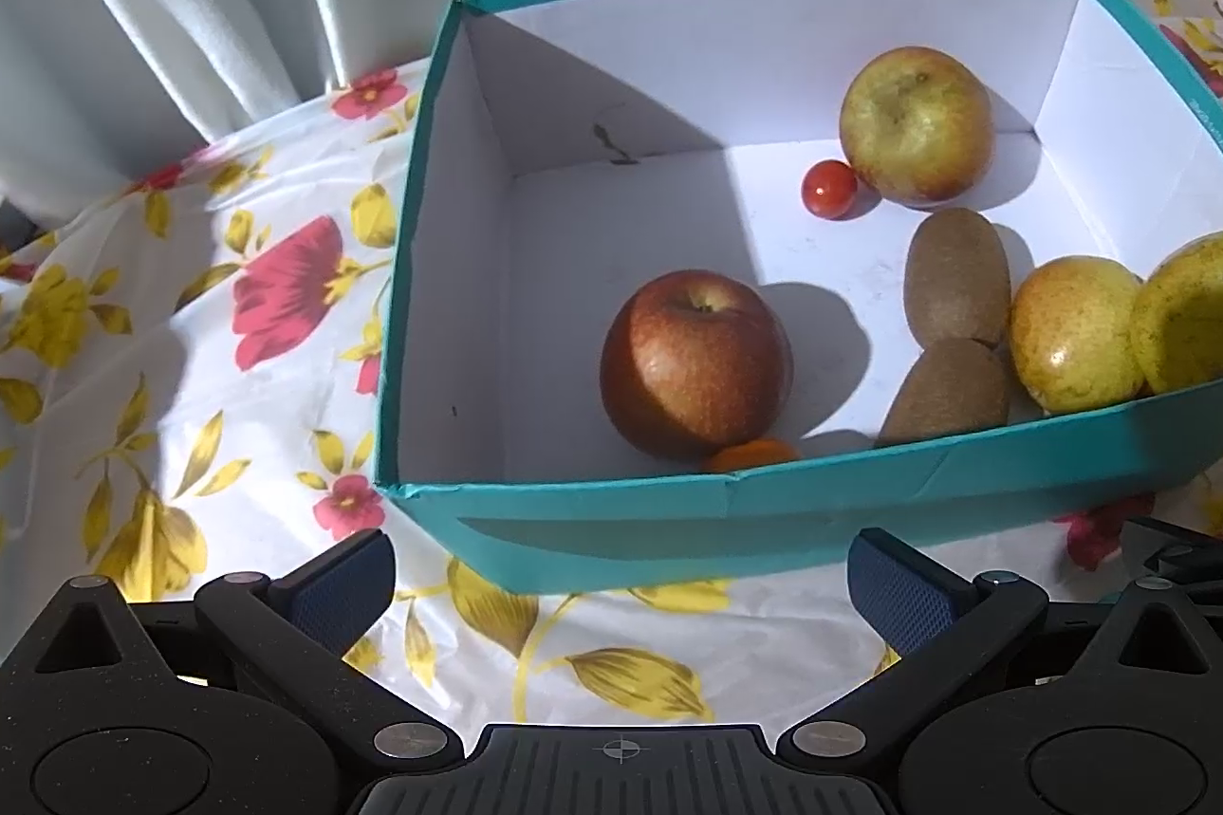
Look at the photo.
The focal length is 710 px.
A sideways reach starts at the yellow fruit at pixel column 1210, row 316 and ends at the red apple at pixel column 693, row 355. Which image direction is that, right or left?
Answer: left
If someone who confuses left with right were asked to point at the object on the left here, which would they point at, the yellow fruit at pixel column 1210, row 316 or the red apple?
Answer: the yellow fruit
